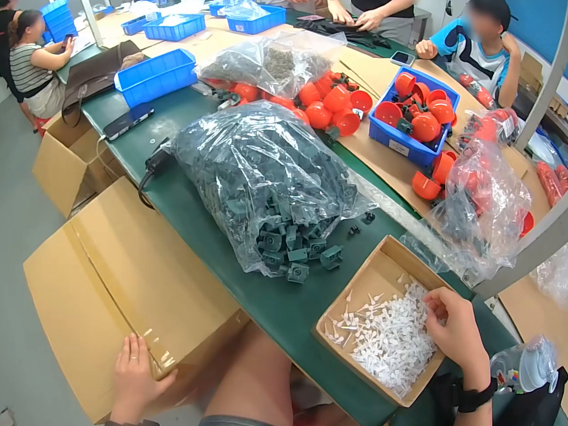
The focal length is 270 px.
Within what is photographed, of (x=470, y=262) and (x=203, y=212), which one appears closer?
(x=470, y=262)

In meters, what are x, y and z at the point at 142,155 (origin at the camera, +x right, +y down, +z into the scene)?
(-0.324, -0.139, 0.566)

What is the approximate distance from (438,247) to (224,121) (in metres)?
0.439

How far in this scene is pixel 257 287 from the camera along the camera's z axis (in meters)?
0.405

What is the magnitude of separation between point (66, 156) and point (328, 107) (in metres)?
0.814

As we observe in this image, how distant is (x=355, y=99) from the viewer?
659mm

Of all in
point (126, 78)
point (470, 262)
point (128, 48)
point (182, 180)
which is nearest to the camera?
point (470, 262)

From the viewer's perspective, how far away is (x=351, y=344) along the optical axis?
1.157 feet

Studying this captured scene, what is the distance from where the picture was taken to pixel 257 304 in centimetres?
38.7

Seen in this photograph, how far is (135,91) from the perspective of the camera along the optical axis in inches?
25.24

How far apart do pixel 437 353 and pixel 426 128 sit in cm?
42.7

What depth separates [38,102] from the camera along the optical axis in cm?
105.9

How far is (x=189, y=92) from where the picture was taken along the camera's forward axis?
0.709 meters

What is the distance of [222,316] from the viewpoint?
448 millimetres

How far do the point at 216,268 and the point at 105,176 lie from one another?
0.572m

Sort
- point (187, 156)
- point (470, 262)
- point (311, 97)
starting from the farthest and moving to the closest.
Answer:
point (311, 97) > point (187, 156) > point (470, 262)

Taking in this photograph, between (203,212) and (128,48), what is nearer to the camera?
(203,212)

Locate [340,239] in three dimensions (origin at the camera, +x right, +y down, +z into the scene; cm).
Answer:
(9.7, 4.5, 46.2)

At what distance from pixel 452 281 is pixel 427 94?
453 millimetres

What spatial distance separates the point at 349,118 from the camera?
0.594 metres

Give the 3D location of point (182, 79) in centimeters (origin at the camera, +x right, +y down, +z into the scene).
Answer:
(-28.4, -40.3, 69.9)

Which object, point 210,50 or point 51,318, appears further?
point 210,50

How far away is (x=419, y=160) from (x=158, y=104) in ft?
2.292
